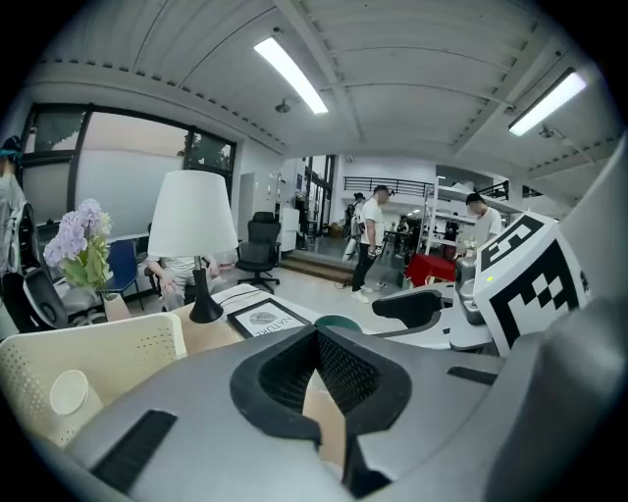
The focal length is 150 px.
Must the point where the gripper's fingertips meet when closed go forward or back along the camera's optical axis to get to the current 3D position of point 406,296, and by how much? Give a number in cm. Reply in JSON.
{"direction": "forward", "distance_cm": 5.6}

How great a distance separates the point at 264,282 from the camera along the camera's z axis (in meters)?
2.049

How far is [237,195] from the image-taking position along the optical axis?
2506mm

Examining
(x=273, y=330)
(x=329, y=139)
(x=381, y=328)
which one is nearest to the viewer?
(x=273, y=330)

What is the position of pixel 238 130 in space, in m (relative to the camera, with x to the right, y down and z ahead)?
(-1.351, -2.256, 2.064)

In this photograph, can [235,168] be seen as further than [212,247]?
Yes

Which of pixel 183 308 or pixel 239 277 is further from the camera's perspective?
pixel 239 277

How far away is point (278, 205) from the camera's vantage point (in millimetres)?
2927

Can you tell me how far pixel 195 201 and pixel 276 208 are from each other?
9.321ft

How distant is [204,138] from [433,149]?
4189 mm

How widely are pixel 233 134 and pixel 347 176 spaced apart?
13.828ft

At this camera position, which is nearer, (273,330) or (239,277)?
(273,330)

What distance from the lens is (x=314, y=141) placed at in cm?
290.4

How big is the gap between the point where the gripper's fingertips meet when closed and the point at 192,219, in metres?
0.292

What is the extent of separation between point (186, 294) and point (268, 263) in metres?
1.045

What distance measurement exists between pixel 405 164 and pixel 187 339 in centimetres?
644.3

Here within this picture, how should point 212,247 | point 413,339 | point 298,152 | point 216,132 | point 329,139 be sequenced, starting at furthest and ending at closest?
point 298,152
point 329,139
point 216,132
point 212,247
point 413,339

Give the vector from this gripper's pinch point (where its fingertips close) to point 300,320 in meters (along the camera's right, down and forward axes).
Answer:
(-0.042, 0.122, 0.267)

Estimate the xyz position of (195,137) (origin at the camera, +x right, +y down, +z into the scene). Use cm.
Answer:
(-196.0, -195.6, 169.4)

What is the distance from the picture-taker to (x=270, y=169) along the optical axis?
3038 millimetres

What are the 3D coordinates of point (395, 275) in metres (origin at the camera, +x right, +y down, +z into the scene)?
(1.860, 0.461, 3.078)

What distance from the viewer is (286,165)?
11.413 feet

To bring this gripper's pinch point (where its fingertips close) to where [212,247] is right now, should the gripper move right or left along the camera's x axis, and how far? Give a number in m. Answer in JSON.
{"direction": "left", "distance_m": 0.208}

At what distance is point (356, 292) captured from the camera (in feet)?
7.309

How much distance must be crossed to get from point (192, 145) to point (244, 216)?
1.547 m

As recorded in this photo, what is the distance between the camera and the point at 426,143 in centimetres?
203.9

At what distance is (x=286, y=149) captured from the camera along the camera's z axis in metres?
3.215
